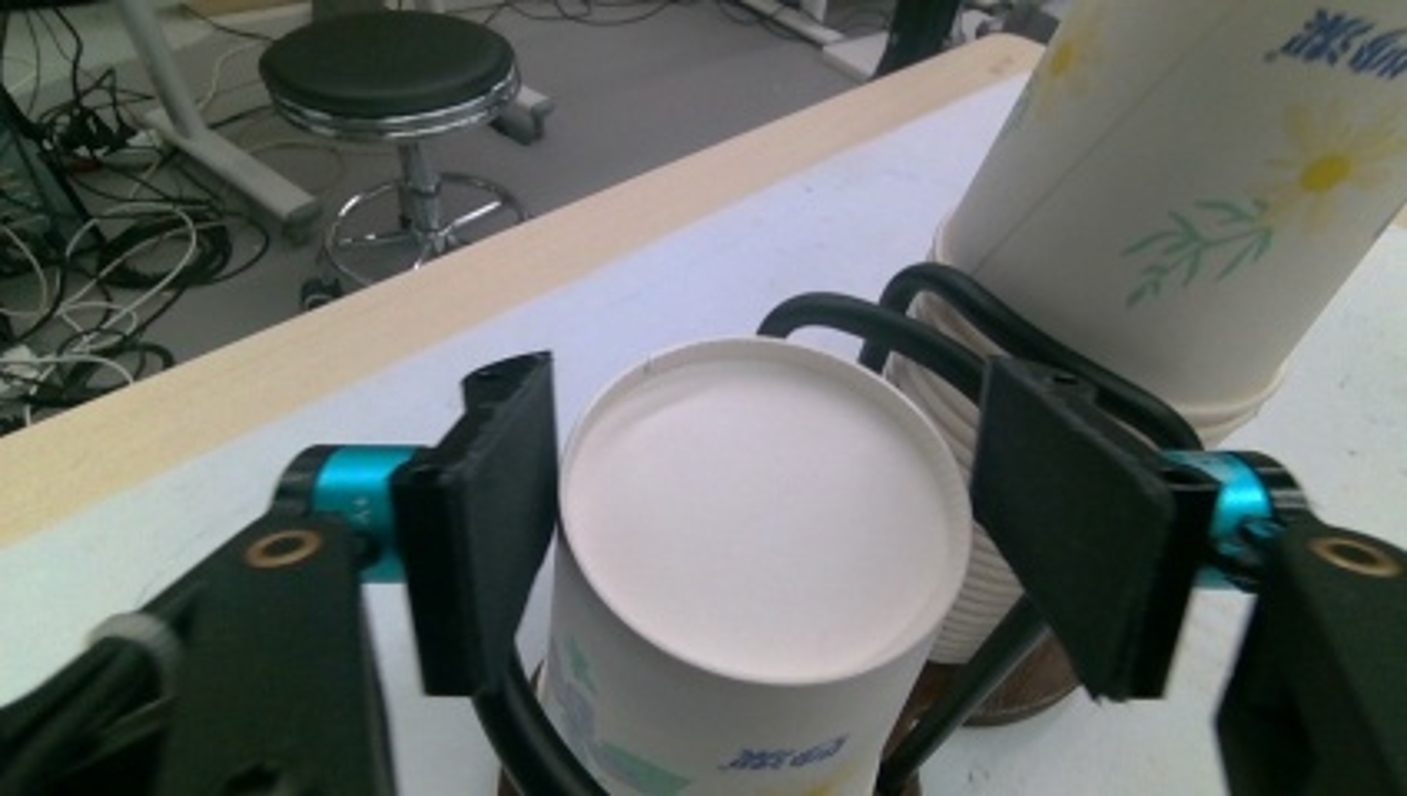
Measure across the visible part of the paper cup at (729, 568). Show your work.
Actual size ≈ 4.5 cm
Edge pixels: (559, 553), (955, 589)
Apparent size = sqrt((955 - 559)^2 + (589 - 553)^2) = 398 px
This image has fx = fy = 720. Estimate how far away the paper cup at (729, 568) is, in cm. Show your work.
Depth = focal length * actual size / apparent size = 720 * 4.5 / 398 = 8.1 cm
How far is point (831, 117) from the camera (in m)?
0.49
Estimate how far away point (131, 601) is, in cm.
21.1
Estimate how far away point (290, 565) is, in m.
0.07
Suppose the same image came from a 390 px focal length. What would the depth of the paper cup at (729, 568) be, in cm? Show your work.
Depth = focal length * actual size / apparent size = 390 * 4.5 / 398 = 4.4 cm
